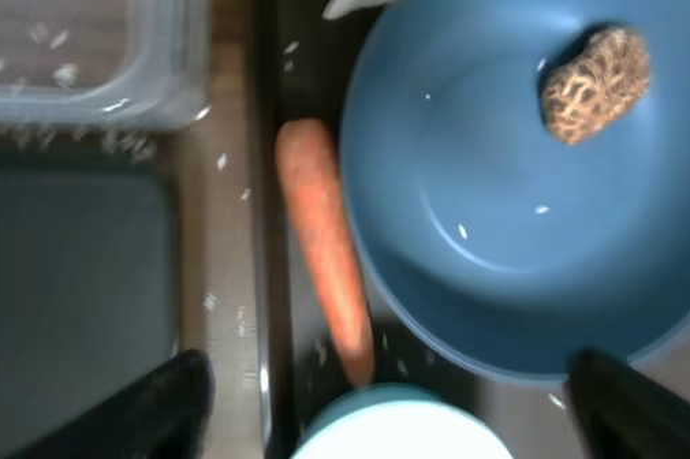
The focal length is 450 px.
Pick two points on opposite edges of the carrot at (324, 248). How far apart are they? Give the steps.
Physical size ≈ 13.0 cm
Edges: (298, 120), (351, 382)
Size in pixels = sqrt((351 - 298)^2 + (382 - 120)^2) = 267 px
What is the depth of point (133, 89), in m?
0.121
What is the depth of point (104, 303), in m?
0.208
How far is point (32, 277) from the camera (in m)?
0.202
